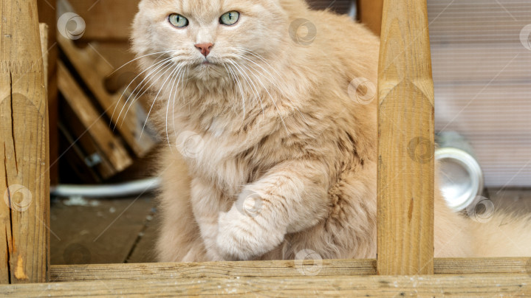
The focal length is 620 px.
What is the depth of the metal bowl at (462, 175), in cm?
267.6
